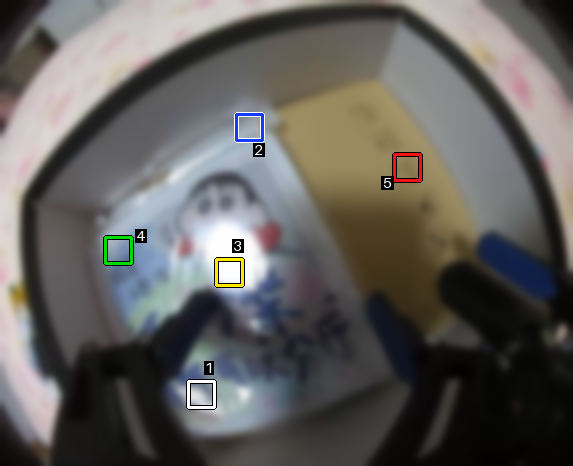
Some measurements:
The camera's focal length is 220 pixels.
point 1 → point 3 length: 82 millimetres.
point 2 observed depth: 120 millimetres.
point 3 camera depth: 112 millimetres.
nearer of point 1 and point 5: Point 1.
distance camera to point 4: 115 millimetres.
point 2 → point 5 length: 103 millimetres.
